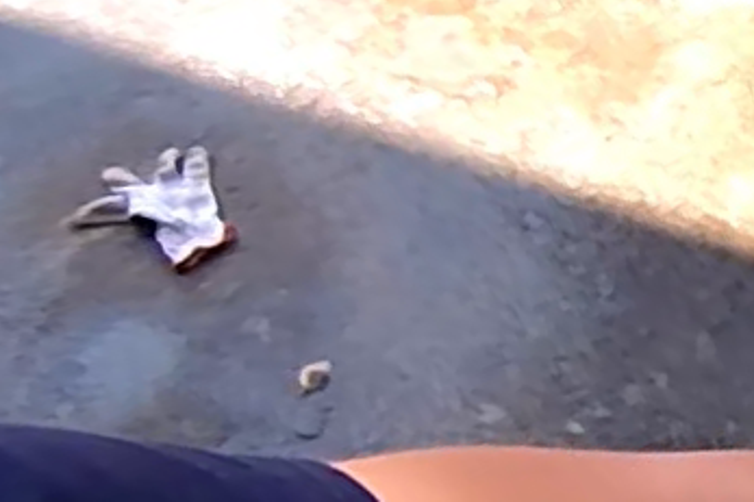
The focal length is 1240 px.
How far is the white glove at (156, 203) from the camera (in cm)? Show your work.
Endpoints: (66, 225), (233, 225)
Actual size ≈ 16.4 cm
Apparent size = 233 - 66 = 167 px
Depth = focal length · actual size / apparent size = 1240 · 16.4 / 167 = 121.8 cm
